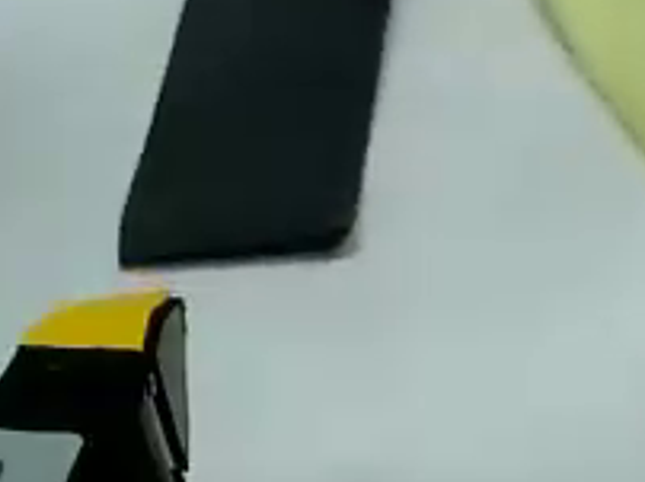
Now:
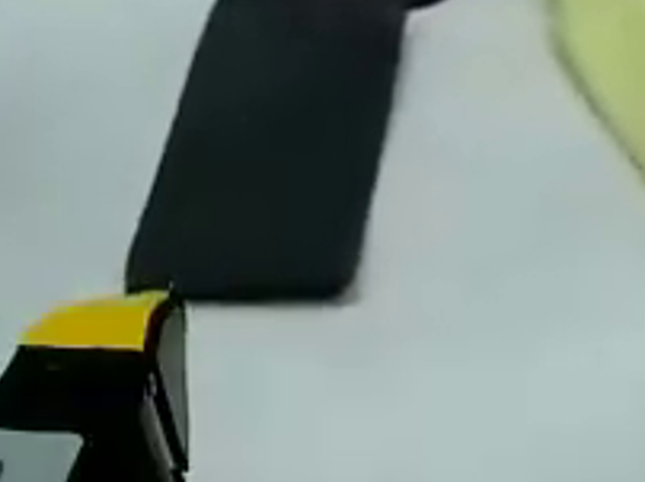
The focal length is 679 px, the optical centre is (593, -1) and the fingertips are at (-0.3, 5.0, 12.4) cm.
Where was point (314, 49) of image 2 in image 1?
[301, 6]
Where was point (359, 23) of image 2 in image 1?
out of view
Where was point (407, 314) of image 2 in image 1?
[399, 272]
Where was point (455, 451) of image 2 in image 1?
[449, 415]
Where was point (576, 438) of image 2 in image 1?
[566, 406]
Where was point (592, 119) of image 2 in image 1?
[578, 74]
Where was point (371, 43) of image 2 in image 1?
out of view
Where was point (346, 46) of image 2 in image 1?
[334, 1]
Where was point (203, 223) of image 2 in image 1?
[195, 187]
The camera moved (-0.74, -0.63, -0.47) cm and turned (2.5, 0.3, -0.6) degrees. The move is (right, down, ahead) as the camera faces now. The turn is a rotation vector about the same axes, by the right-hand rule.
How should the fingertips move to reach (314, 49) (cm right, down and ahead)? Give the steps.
Same point in image 1: (301, 6)
Lens distortion: too large to triangulate
Depth ≈ 27.8 cm
Right of the camera ≈ -12.2 cm
Down from the camera ≈ 2.2 cm
Offset = (right, down, depth) - fingertips = (-12.2, 2.2, 27.8) - (-0.3, 5.0, 12.4) = (-11.9, -2.8, 15.4) cm
If I closed now, would that point be between the fingertips? no
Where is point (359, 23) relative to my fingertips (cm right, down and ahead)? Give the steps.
Same point in image 1: out of view, so can't triangulate
Depth ≈ 28.6 cm
Right of the camera ≈ -10.3 cm
Down from the camera ≈ 1.1 cm
Offset = (right, down, depth) - fingertips = (-10.3, 1.1, 28.6) - (-0.3, 5.0, 12.4) = (-10.0, -3.9, 16.2) cm
If I closed now, would that point be between the fingertips? no
